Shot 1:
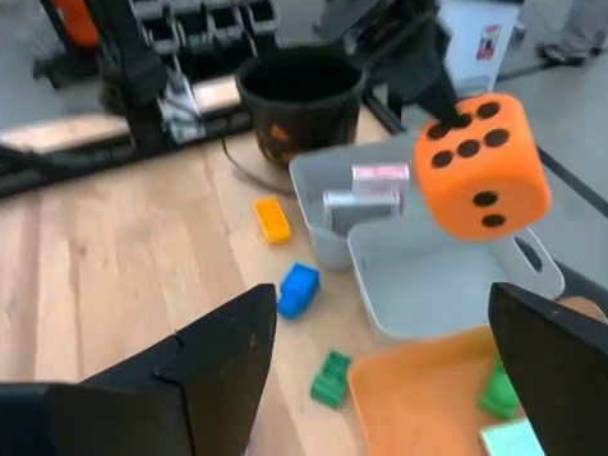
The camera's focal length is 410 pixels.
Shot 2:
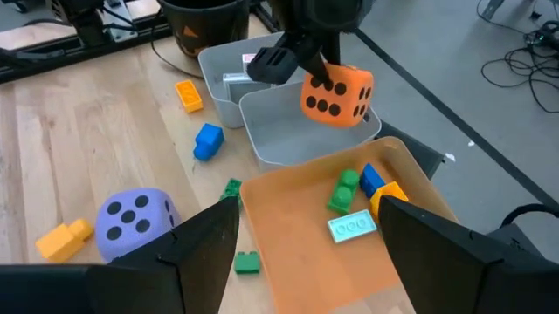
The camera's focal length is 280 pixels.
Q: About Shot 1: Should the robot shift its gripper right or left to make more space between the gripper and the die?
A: Left.
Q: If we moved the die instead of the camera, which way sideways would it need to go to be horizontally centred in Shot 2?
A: Right.
